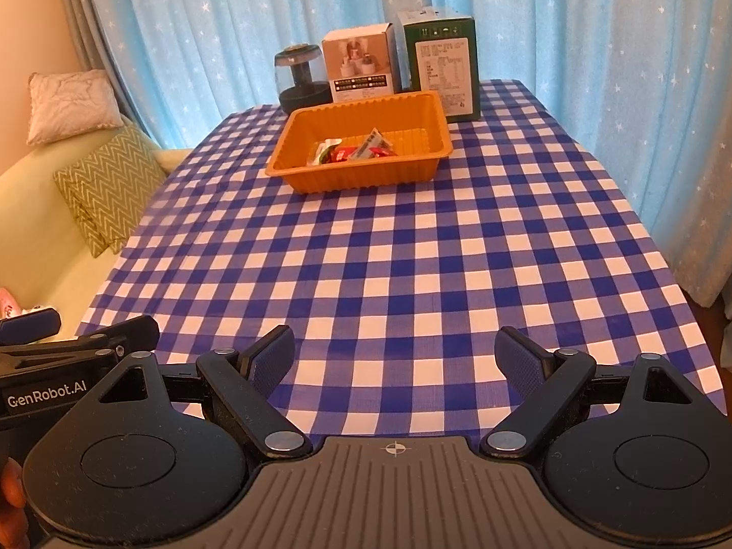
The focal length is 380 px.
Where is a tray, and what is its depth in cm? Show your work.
Location: (363, 178)
Edges: (271, 154), (449, 132)
Apparent size = √((449 - 271)² + (154 - 132)²) = 179 px
Actual size ≈ 27.6 cm
Depth = focal length × actual size / apparent size = 380 × 27.6 / 179 = 58.6 cm
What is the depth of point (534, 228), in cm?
45.8
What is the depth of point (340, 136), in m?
0.693
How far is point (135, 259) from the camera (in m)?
0.518
